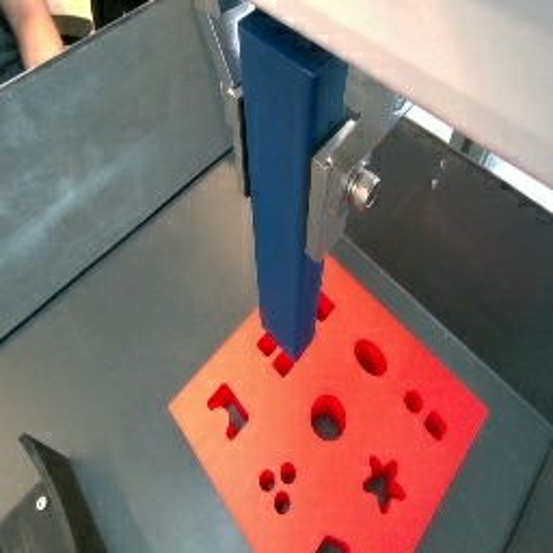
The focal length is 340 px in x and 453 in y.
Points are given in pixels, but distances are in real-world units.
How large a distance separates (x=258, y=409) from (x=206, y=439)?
0.182ft

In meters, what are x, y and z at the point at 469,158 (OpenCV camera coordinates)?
(0.205, -0.091, 0.343)

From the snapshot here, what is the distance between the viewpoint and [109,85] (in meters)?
0.501

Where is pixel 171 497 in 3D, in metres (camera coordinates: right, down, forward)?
(-0.105, 0.177, 0.355)

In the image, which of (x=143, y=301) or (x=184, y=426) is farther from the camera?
(x=143, y=301)

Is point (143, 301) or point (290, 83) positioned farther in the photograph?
point (143, 301)

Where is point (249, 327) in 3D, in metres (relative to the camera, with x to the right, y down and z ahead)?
(-0.024, 0.043, 0.383)

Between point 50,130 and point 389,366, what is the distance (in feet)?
1.647

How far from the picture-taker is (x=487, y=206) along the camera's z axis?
0.343m

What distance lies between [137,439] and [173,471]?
0.054 meters

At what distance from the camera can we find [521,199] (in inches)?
12.58

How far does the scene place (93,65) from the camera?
0.492 m

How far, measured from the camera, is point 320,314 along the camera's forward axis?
0.411 meters

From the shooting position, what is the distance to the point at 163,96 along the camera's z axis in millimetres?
535

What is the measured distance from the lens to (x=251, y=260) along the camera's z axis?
0.483 meters

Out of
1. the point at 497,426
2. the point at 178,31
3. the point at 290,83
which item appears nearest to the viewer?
the point at 290,83

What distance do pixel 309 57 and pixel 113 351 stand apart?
0.418 m

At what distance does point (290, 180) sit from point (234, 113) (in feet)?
0.094

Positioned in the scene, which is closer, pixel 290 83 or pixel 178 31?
pixel 290 83

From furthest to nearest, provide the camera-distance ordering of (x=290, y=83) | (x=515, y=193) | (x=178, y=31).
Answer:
(x=178, y=31), (x=515, y=193), (x=290, y=83)

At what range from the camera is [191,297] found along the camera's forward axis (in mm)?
462

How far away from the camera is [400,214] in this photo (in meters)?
0.419

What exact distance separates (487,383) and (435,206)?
0.546 feet
